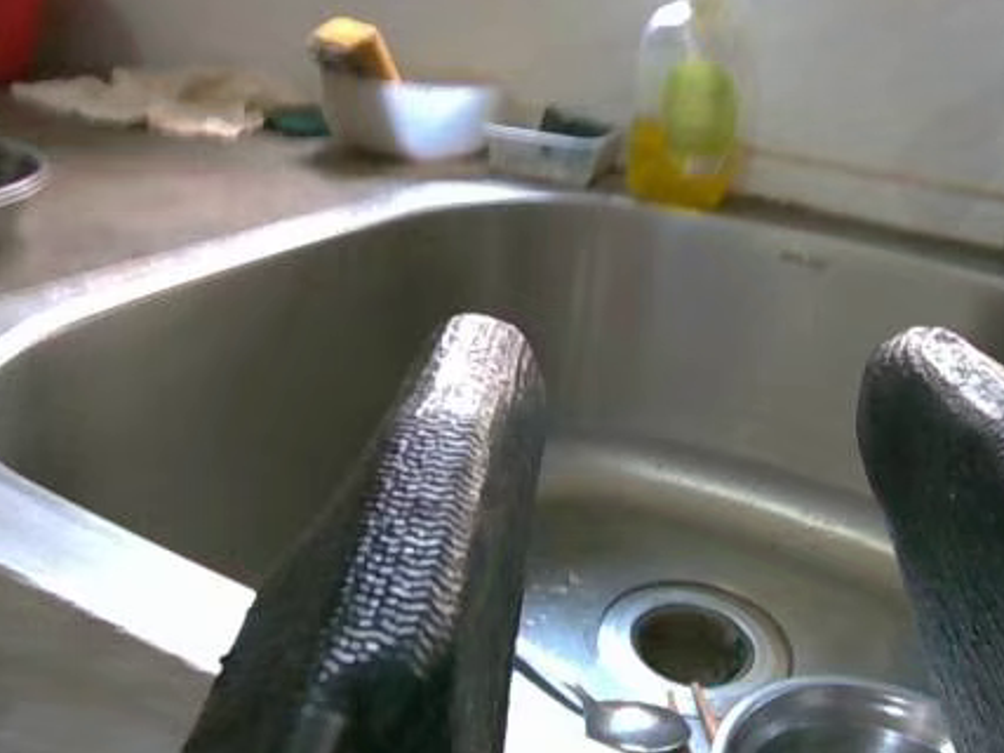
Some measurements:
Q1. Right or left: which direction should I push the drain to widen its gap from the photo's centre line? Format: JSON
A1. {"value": "right"}

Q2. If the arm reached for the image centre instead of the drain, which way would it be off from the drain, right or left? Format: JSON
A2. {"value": "left"}

